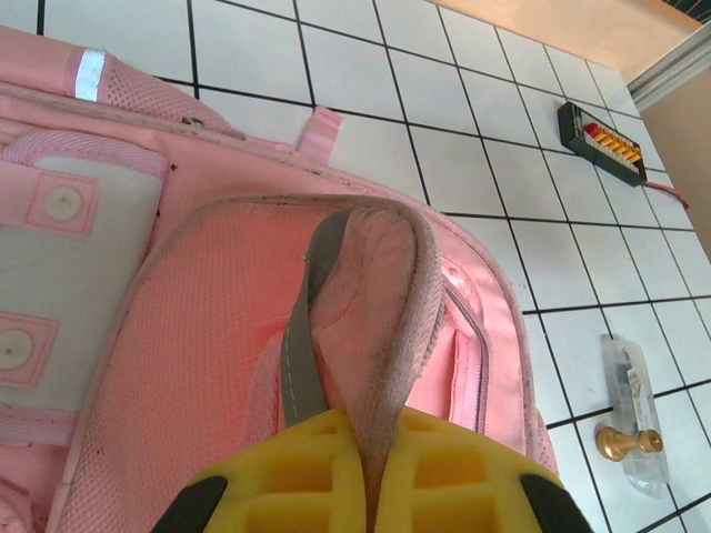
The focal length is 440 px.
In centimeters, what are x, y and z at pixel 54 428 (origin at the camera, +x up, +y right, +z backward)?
(-7.0, -13.2, -19.2)

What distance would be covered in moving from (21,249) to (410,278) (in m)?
0.214

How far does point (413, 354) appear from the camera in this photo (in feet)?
0.254

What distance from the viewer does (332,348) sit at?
100 millimetres

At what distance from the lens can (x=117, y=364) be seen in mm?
204

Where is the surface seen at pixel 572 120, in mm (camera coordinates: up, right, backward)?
(191, 282, -561)

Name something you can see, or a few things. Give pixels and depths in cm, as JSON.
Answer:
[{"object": "brass pin", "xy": [613, 444], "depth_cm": 38.3}]

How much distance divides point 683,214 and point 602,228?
8.87 inches

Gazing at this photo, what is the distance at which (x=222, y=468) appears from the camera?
0.218 ft

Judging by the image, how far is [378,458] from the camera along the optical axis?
0.071 m

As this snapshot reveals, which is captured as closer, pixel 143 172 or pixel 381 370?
pixel 381 370

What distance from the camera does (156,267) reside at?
0.743ft

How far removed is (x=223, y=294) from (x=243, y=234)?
0.038 metres

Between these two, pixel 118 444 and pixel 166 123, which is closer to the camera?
pixel 118 444

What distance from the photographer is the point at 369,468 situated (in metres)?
0.074

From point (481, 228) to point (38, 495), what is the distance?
37.9cm

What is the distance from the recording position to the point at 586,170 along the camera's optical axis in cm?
56.2

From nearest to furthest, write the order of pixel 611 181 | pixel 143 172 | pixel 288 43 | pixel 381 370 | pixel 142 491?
1. pixel 381 370
2. pixel 142 491
3. pixel 143 172
4. pixel 288 43
5. pixel 611 181
